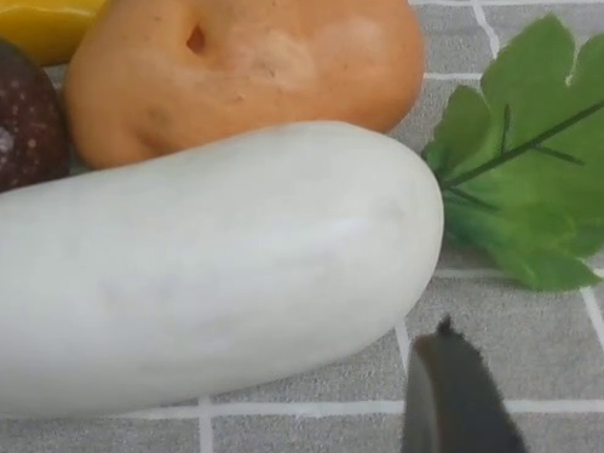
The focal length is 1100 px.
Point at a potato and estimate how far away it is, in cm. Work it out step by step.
Location: (239, 44)
Edges: (66, 74), (420, 30)
Size in pixels = √((420 - 66)² + (74 - 30)²) = 357 px
Actual size ≈ 9.0 cm
Depth = focal length · actual size / size in pixels = 1100 · 9.0 / 357 = 27.7 cm
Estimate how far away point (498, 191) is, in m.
0.259
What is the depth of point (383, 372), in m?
0.259
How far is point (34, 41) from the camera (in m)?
0.331
